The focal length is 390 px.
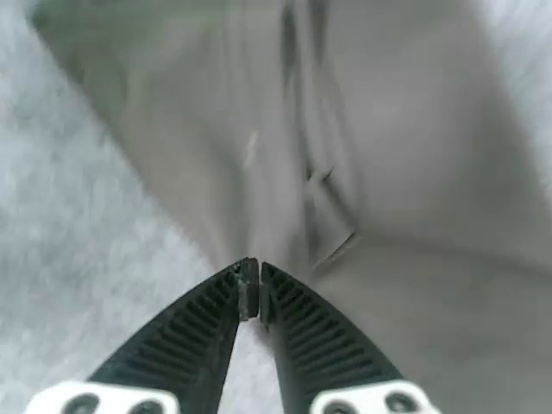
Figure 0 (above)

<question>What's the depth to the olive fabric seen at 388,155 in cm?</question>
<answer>16.3 cm.</answer>
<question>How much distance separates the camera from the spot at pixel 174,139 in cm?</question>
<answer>15.7 cm.</answer>
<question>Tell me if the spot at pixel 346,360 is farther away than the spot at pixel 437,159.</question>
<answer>No.</answer>
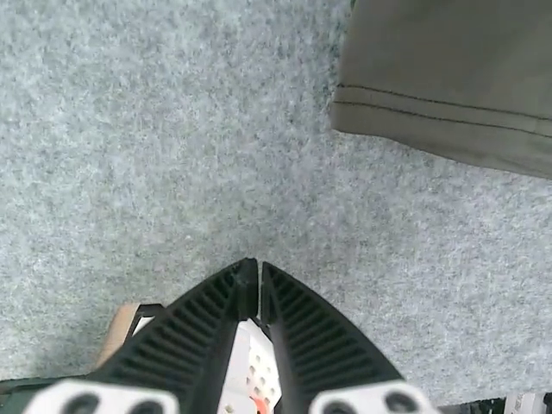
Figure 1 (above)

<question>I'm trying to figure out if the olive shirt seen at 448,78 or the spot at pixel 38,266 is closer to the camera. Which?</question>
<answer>The olive shirt seen at 448,78.</answer>
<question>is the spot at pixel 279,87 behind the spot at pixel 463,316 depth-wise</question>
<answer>No.</answer>
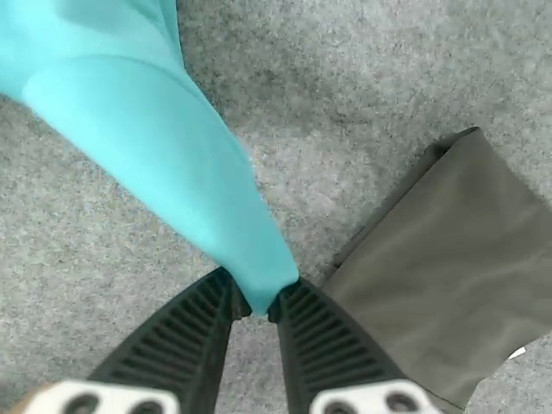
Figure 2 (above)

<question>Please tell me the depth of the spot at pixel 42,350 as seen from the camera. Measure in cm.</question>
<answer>26.1 cm.</answer>
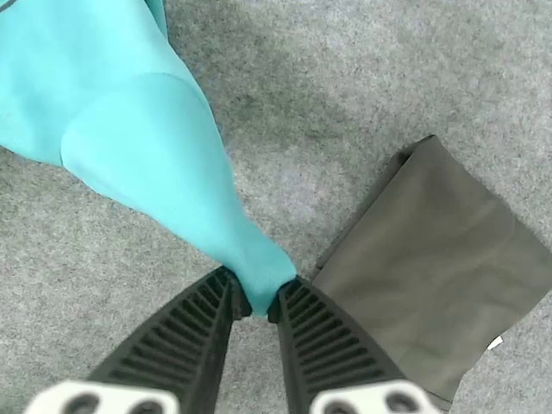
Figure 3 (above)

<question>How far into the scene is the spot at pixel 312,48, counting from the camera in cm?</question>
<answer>27.1 cm.</answer>
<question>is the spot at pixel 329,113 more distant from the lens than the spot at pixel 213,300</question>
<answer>Yes.</answer>
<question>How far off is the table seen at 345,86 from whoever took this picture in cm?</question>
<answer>27.8 cm.</answer>
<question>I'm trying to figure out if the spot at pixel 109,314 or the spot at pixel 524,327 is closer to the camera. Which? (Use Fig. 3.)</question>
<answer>The spot at pixel 109,314.</answer>
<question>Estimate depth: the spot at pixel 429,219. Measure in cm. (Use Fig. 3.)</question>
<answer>28.3 cm.</answer>
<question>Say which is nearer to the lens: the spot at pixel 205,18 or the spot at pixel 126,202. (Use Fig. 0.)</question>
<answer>The spot at pixel 205,18.</answer>
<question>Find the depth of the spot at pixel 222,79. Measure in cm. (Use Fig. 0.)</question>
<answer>14.9 cm.</answer>
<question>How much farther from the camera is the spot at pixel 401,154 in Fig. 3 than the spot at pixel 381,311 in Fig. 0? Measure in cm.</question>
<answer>10.0 cm.</answer>
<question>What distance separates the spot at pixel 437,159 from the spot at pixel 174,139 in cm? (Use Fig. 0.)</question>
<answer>10.9 cm.</answer>
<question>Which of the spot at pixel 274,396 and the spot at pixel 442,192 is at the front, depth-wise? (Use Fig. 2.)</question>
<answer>The spot at pixel 442,192.</answer>
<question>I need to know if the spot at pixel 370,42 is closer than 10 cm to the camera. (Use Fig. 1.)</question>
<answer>No.</answer>
